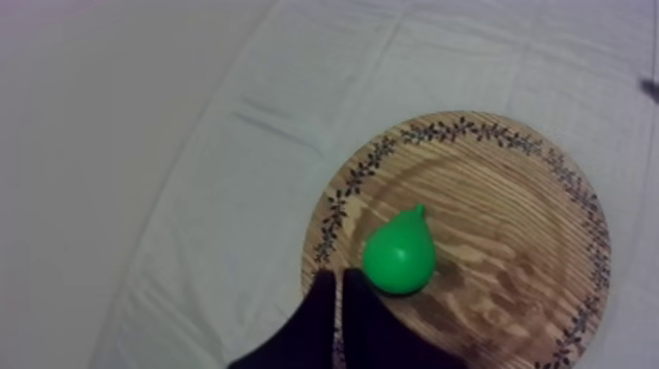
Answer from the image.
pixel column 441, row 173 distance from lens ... 40.0cm
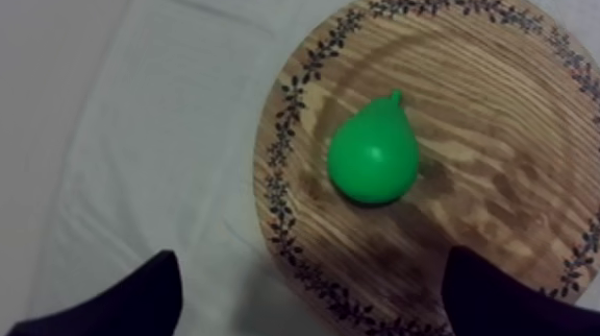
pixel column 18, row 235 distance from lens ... 41.7cm
